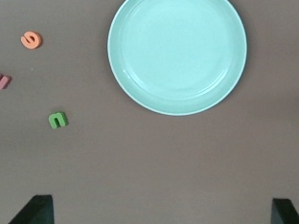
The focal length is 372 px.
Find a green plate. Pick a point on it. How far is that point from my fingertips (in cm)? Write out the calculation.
Where the fingertips would meet: at (165, 205), depth ≈ 16.4 cm
Green plate: at (176, 47), depth ≈ 54.7 cm
Forward = object depth - fingertip depth = 54.7 - 16.4 = 38.3 cm
Right of the fingertips ≈ -0.9 cm
Down from the fingertips ≈ -9.5 cm
Distance = sqrt(forward^2 + right^2 + down^2) = sqrt(38.3^2 + (-0.9)^2 + (-9.5)^2) = 39.5 cm
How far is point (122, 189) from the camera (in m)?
0.619
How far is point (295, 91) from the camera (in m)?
0.567
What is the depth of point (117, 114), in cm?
58.4
